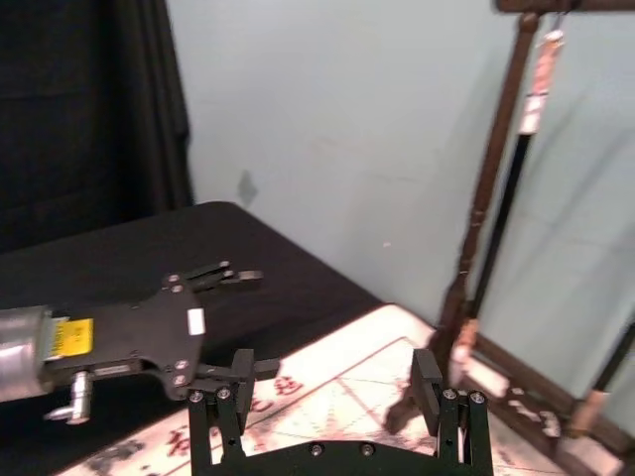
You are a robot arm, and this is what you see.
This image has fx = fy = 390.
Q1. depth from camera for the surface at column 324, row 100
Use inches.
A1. about 19.9 in

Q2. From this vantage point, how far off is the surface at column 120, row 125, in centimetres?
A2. about 84.2 cm

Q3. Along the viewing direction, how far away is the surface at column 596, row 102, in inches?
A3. about 11.2 in

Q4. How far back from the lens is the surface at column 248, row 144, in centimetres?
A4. about 68.1 cm

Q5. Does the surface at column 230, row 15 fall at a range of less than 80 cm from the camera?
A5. yep

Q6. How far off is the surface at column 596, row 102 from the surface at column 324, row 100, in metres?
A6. about 0.304 m

